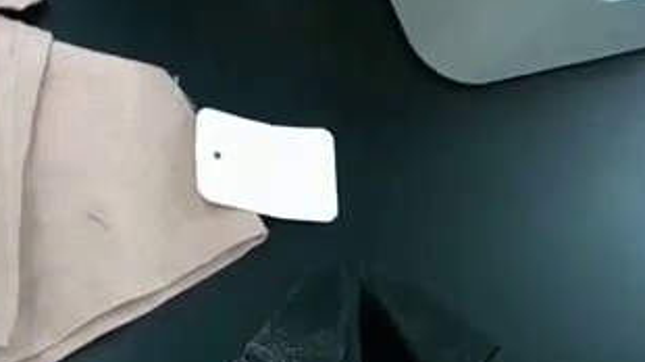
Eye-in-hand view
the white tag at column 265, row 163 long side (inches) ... 1.9
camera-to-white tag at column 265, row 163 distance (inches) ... 8.9
